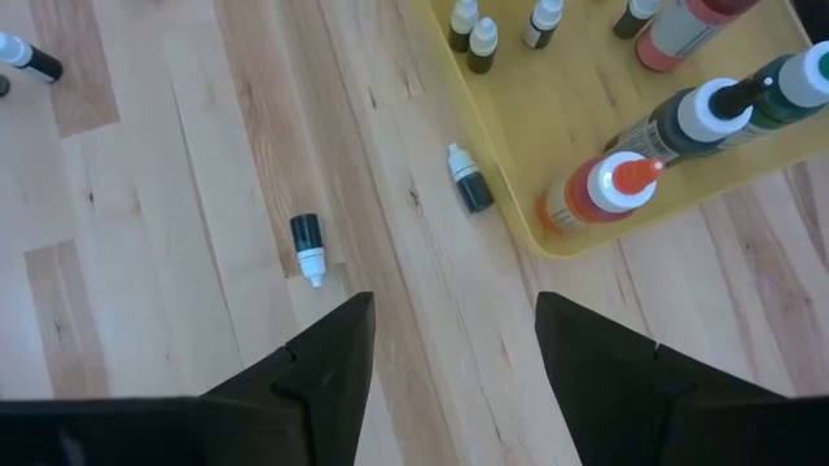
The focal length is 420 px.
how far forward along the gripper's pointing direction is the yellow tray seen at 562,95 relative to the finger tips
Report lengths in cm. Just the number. 21.6
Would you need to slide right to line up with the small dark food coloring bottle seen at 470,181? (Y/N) Y
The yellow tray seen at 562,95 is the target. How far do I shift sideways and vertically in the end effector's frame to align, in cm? 9.3 right and 4.5 up
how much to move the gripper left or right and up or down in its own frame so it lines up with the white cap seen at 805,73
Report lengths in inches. 6.8 right and 2.3 up
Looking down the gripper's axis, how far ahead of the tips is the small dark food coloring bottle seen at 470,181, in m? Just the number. 0.176
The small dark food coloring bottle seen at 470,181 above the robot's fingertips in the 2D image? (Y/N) Y
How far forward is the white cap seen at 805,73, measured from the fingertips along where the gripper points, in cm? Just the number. 11.6
